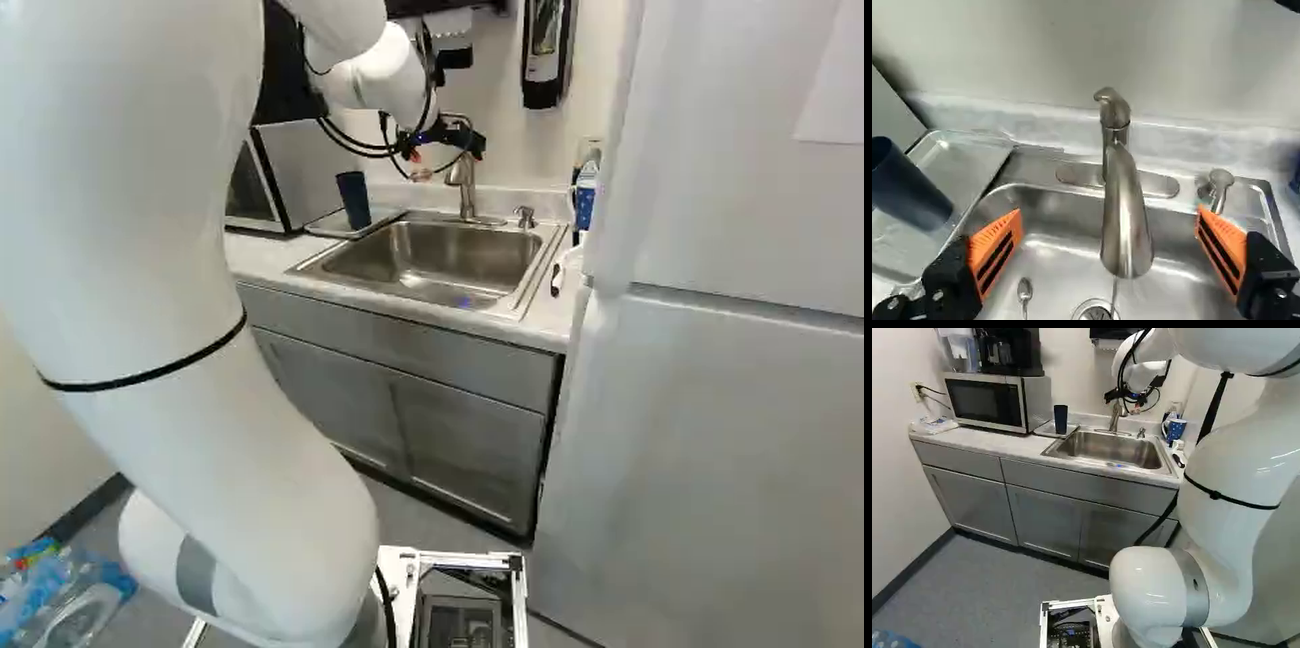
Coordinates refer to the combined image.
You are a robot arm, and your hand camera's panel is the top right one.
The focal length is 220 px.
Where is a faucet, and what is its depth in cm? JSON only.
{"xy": [1126, 210], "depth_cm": 19.9}
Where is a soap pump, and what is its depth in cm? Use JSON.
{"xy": [1218, 188], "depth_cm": 38.0}
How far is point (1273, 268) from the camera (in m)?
0.106
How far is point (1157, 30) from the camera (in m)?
0.330
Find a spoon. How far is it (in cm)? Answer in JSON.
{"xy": [1024, 316], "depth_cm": 48.3}
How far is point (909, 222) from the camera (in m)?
0.373
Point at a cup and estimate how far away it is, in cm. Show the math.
Position in the image: (895, 188)
Endpoints: (880, 209), (908, 157)
Span in pixels = sqrt((908 - 880)^2 + (209 - 157)^2) = 59 px
Physical span ≈ 8.8 cm
Distance from the camera = focal length * physical span / span in pixels = 220 * 8.8 / 59 = 32.8 cm
